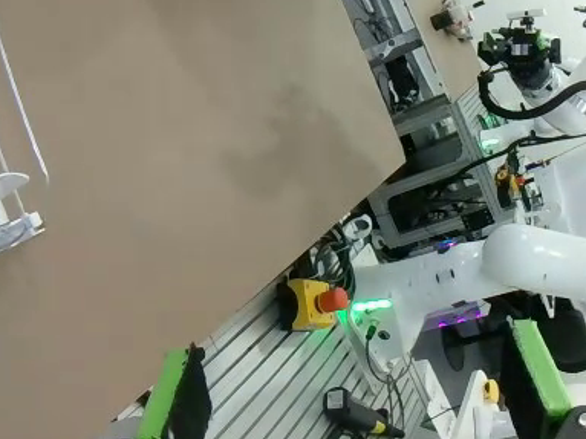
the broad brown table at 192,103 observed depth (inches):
25.0
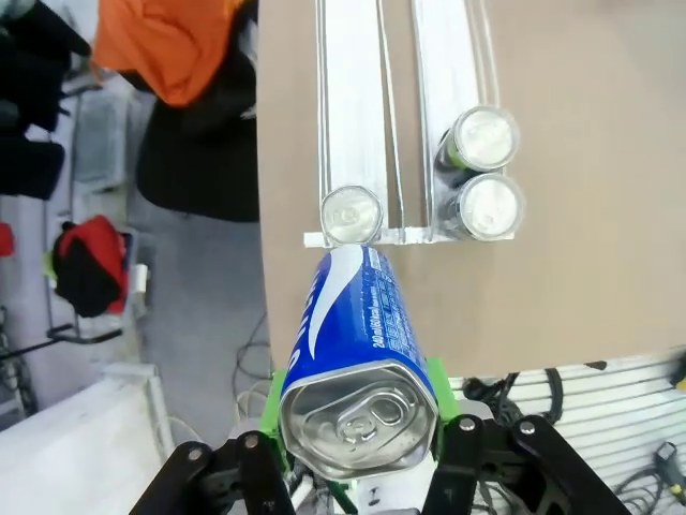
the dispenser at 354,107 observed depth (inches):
17.1
